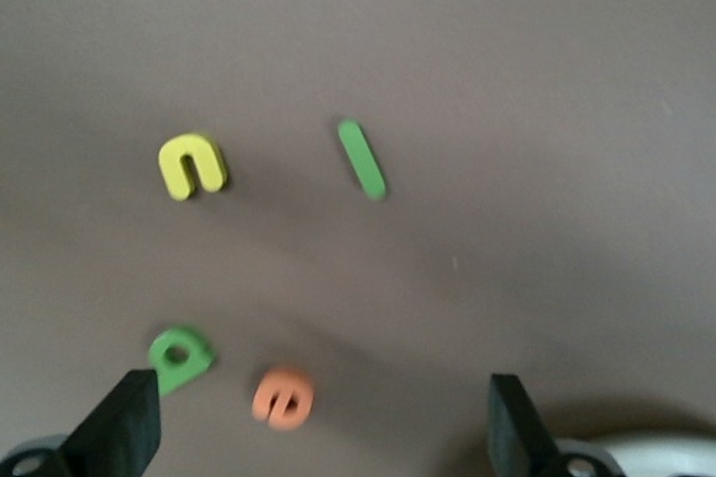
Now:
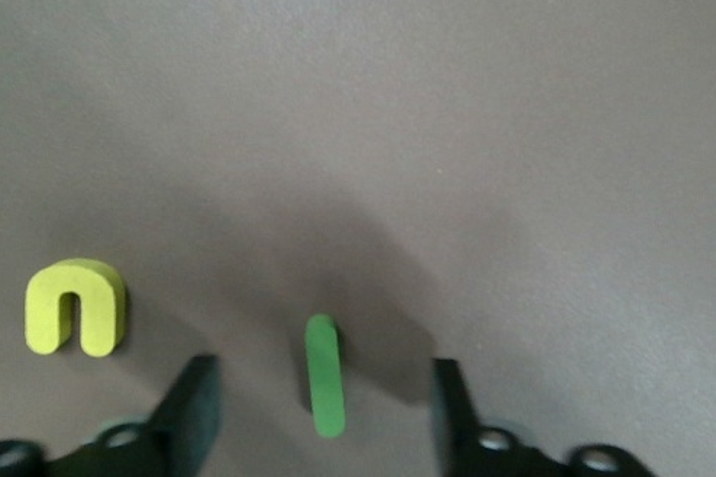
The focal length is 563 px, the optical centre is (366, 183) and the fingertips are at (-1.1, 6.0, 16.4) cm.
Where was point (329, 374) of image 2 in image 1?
[363, 153]
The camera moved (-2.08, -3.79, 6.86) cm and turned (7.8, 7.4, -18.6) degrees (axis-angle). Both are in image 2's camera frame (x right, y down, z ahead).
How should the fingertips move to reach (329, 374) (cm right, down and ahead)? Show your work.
In image 1: (363, 153)
Lens distortion: small
With the camera's turn undone = (363, 153) rotated by (-7.8, -7.4, 18.6) degrees = (288, 217)
Parallax in y = 217 - 374 = -157 px
Pixels from centre = 217 - 183 = 34 px
Depth = (focal length * move down - pixels from centre * move ahead) / parallax = (563 * (-3.79) - 34 * 6.86) / (-157) = (-2133.77 - 233.24) / (-157) = -2367.01 / (-157) = 15.1 cm
Right of the camera = (x - centre x) * depth / focal length = (329 - 366) * 15.1 / 563 = -1.0 cm
Down from the camera = (y - centre y) * depth / focal length = (374 - 183) * 15.1 / 563 = 5.1 cm
From the fingertips = (right, down, depth) - fingertips = (-1.0, 5.1, 15.1) - (-1.1, 6.0, 16.4) = (0.1, -0.9, -1.3) cm
Would closing now pinch that exact spot? maybe
